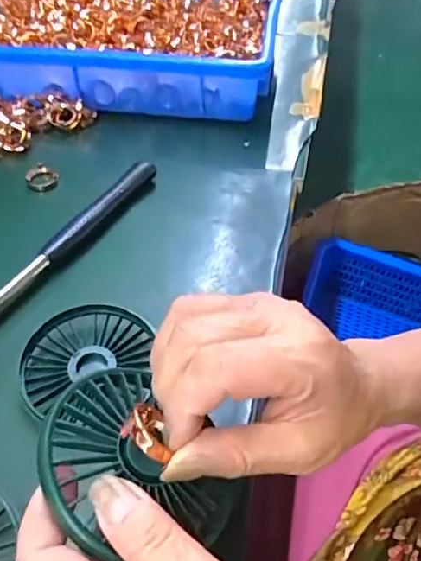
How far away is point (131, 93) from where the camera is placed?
1.625 feet

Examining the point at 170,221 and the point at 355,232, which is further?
the point at 355,232

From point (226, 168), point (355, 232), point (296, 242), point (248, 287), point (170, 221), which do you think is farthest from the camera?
point (355, 232)

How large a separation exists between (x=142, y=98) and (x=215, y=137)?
8.1 cm

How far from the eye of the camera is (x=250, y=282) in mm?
369

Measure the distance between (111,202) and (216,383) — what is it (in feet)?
0.82

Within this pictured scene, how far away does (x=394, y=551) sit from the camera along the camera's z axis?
0.29 m

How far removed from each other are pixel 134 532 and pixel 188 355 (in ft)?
0.22

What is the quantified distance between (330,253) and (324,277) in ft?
0.19

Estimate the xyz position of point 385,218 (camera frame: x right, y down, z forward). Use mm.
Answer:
(334, -118, 1011)

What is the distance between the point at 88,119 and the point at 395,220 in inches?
27.60

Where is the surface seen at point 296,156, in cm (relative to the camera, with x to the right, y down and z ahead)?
(7.8, -11.1, 47.6)

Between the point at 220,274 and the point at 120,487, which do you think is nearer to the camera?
the point at 120,487

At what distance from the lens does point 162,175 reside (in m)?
0.46

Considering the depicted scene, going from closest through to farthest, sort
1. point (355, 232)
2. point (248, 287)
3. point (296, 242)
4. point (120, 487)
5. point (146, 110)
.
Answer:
point (120, 487), point (248, 287), point (146, 110), point (296, 242), point (355, 232)

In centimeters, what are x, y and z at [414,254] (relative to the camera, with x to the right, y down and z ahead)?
(41.3, -5.1, 107.3)

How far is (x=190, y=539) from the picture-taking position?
6.87 inches

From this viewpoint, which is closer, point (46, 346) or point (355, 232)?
point (46, 346)

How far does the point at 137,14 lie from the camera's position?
584 mm

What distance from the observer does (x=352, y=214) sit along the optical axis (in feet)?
3.28

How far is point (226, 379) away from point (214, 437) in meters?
0.03

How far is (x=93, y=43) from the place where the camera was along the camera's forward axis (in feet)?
1.86

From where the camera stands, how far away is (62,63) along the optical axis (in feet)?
1.56
